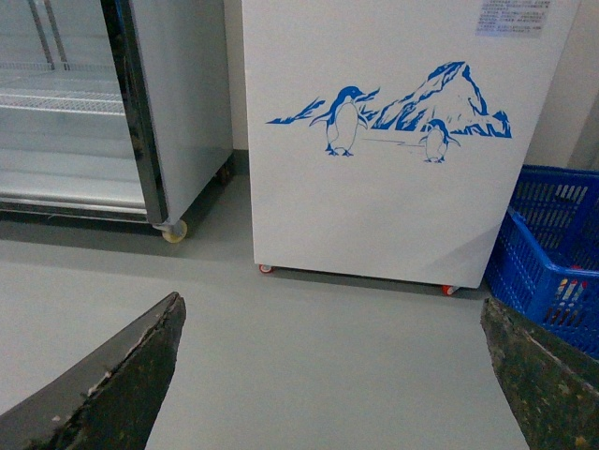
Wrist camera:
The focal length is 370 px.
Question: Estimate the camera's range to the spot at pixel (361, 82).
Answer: About 60.9 centimetres.

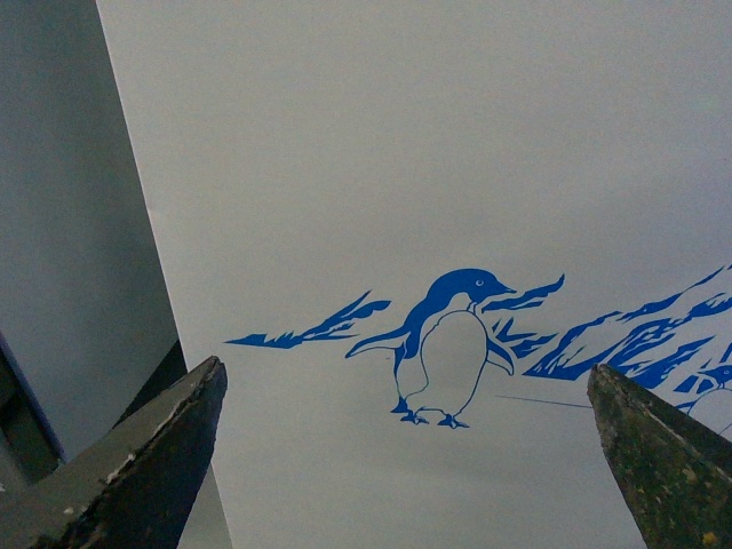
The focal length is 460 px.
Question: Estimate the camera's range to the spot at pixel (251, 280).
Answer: About 27.7 centimetres.

